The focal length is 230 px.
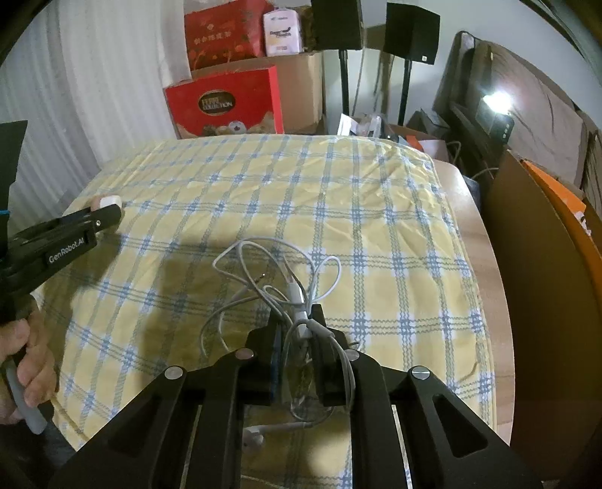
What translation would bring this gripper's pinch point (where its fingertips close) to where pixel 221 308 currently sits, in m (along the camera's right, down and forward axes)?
(-0.048, 0.001, 0.009)

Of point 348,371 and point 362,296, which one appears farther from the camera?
point 362,296

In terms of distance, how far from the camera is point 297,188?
20.8cm

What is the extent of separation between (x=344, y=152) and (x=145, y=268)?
237 millimetres

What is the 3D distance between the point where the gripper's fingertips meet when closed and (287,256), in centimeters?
4.6

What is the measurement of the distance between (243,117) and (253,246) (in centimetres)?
54.3

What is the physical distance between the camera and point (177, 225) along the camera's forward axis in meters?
0.190

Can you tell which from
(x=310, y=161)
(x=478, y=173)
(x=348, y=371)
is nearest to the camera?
(x=348, y=371)

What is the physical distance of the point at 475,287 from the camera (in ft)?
0.435

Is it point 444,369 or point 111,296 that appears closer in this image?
point 444,369

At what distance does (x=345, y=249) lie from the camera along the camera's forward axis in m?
0.162

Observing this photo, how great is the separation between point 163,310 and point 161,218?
101 mm

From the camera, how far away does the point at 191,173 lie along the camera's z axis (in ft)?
0.796

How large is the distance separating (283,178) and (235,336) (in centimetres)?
15.4

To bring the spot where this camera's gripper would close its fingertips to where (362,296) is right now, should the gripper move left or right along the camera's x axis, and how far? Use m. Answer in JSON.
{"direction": "right", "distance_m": 0.041}

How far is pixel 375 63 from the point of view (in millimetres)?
692

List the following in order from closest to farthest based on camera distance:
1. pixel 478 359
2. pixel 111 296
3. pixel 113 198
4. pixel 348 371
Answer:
pixel 348 371 < pixel 478 359 < pixel 111 296 < pixel 113 198

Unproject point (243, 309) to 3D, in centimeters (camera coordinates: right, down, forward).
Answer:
(-3.2, 3.7, 13.9)

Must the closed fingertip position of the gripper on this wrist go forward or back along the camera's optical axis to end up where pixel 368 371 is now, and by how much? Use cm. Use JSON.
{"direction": "back", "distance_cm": 6.2}

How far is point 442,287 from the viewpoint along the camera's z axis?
5.34 inches

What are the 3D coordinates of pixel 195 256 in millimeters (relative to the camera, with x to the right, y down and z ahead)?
(-77, 5, 167)

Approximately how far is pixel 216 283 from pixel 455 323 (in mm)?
163

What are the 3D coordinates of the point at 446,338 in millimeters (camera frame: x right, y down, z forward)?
(94, 55, 114)

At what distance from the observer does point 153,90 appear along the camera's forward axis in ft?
1.294

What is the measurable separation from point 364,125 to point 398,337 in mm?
612

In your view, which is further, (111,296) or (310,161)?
(310,161)

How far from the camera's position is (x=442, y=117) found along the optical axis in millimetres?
687
